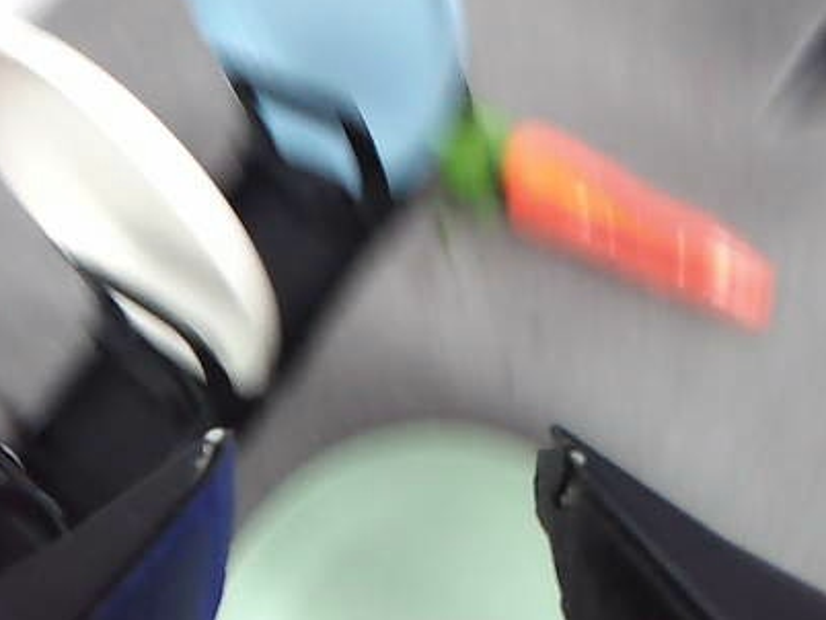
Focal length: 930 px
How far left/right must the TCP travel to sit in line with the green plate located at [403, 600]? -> right 0.6 cm
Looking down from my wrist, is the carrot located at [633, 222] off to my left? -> no
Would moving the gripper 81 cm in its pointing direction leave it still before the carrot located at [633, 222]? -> no
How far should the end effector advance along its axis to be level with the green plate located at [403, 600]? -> 22.7 cm
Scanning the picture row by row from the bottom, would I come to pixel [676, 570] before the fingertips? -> yes
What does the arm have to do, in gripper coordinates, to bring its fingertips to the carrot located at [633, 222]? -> right 12.5 cm, down 7.1 cm, forward 34.0 cm
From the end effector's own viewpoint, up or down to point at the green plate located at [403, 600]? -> down
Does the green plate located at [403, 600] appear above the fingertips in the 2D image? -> no
